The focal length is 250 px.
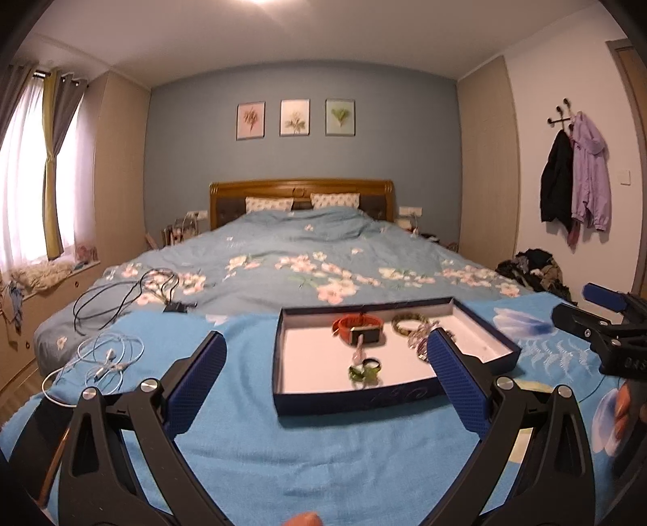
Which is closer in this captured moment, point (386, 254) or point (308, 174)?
point (386, 254)

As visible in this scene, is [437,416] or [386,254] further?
[386,254]

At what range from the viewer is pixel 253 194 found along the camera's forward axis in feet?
7.307

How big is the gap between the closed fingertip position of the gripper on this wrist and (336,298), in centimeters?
48.7

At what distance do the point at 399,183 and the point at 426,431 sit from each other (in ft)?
8.163

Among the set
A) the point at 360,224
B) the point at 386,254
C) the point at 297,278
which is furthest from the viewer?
the point at 360,224

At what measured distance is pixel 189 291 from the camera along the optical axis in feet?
2.443

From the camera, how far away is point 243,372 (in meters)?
0.260

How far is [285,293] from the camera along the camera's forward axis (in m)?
0.612

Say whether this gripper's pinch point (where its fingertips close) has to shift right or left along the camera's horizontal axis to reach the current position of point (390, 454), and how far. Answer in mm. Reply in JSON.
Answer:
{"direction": "right", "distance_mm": 54}

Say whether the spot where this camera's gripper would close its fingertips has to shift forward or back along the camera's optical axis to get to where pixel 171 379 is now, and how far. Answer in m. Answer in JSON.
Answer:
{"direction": "back", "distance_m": 0.066}

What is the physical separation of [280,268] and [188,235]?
200.1 centimetres

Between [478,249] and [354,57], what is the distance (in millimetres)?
2381

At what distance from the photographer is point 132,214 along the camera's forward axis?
206.2 centimetres

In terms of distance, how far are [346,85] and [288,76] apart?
61.4 cm

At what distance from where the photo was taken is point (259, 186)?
2249 millimetres

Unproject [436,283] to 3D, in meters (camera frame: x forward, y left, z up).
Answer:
(0.802, -0.382, -0.078)

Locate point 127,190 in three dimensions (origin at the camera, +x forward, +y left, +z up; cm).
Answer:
(193.9, 211.2, 75.2)

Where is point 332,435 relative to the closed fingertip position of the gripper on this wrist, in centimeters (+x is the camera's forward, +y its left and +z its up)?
(5.1, -0.5, -11.9)

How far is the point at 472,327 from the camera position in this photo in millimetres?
336

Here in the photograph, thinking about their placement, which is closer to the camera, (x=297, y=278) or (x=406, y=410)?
(x=406, y=410)

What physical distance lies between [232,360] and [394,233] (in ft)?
5.366

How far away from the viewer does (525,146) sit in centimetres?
136.2

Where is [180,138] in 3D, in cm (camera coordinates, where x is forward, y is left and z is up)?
(212.8, 157.8, 132.5)

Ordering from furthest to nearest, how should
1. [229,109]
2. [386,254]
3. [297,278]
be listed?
[229,109]
[386,254]
[297,278]

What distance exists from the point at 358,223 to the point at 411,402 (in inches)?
69.73

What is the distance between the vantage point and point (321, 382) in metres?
0.254
